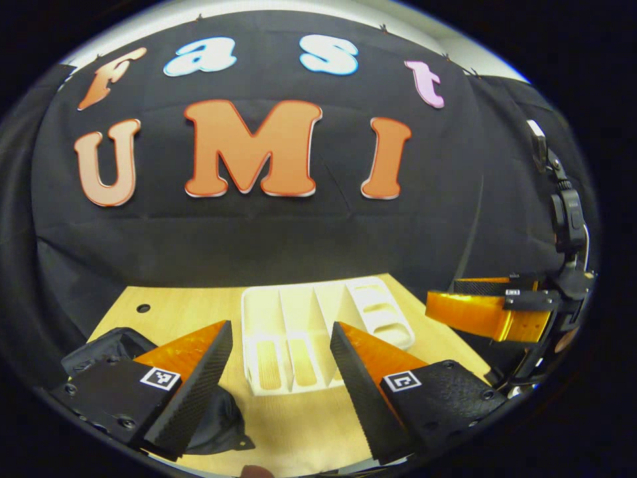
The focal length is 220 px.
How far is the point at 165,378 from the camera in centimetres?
5.1

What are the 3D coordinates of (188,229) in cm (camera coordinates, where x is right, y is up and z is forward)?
(-40.0, 3.7, 56.6)

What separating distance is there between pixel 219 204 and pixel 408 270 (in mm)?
814

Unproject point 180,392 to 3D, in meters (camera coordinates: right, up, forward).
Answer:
(-0.050, -0.071, 0.049)

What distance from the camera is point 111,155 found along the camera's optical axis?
36.9cm

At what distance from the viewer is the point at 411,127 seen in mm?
569

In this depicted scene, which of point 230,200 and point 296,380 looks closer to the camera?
point 296,380

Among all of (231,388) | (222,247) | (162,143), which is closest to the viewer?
(231,388)

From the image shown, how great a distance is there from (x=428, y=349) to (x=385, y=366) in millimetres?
593

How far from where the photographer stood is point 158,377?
49 mm

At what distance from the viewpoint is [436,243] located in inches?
33.78

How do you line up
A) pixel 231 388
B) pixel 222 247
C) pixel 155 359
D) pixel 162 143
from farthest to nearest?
1. pixel 222 247
2. pixel 162 143
3. pixel 231 388
4. pixel 155 359

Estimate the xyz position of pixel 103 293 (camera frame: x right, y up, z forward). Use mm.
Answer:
(-929, -275, 541)

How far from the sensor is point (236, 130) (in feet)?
1.541

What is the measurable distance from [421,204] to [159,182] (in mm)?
885

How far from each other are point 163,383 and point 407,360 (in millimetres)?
117

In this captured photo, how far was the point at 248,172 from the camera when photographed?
0.533 m

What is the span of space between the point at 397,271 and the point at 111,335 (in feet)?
3.464

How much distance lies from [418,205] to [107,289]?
4.397 ft

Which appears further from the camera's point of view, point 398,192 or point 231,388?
point 398,192

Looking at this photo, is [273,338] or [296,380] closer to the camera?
[296,380]

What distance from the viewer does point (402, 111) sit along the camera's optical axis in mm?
534

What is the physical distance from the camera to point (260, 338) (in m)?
0.511
